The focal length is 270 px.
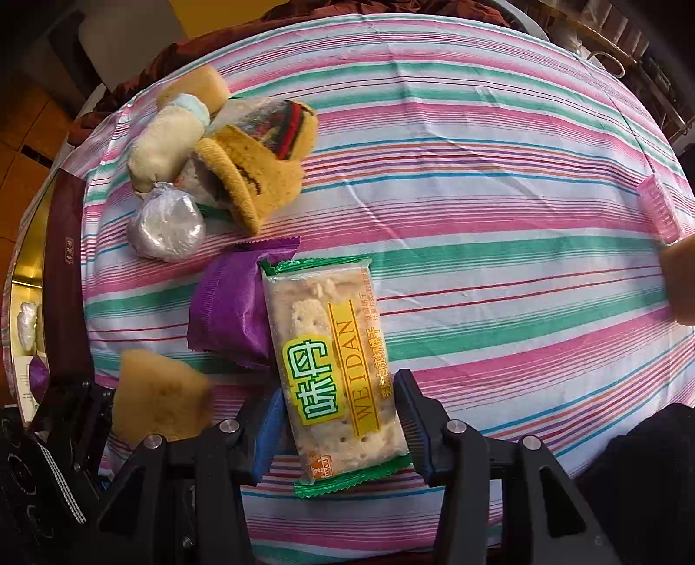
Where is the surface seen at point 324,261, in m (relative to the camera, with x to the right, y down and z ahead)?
(-0.008, -0.020, 0.124)

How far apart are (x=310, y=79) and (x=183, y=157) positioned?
12.9 centimetres

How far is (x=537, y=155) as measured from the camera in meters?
0.139

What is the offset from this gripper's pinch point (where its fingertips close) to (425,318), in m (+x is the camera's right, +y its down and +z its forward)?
(0.044, -0.029, 0.008)

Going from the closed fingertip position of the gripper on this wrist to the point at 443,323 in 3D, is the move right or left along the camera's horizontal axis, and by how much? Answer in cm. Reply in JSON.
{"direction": "right", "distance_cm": 5.3}

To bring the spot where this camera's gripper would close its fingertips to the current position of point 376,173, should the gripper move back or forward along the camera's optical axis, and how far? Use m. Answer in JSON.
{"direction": "forward", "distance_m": 0.025}

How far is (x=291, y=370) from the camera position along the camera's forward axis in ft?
0.342

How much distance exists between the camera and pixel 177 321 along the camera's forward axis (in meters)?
0.157

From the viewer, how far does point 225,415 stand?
0.142 metres

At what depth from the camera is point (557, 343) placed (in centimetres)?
12.2

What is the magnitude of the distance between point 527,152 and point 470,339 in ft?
0.493

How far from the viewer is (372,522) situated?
123 mm

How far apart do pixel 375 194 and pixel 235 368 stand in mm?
134

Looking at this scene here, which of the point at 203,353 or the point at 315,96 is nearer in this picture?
the point at 203,353

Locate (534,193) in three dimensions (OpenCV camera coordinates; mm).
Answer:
(132, -76, 137)

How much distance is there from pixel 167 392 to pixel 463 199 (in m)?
0.209

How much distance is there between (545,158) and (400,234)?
0.473 feet

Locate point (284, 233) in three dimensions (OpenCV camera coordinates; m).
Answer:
(-0.035, -0.043, 0.156)

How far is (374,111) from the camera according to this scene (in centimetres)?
16.1

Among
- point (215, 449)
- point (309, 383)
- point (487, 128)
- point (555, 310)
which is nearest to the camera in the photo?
point (215, 449)

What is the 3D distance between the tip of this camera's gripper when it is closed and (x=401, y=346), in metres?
0.034

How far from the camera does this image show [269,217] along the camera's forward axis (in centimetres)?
15.9

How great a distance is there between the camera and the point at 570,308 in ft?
0.403

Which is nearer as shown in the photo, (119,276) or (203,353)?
(203,353)

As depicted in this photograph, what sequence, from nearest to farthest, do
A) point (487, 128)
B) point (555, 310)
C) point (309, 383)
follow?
point (309, 383) < point (555, 310) < point (487, 128)

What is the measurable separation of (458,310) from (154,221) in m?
0.196

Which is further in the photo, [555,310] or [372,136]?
[372,136]
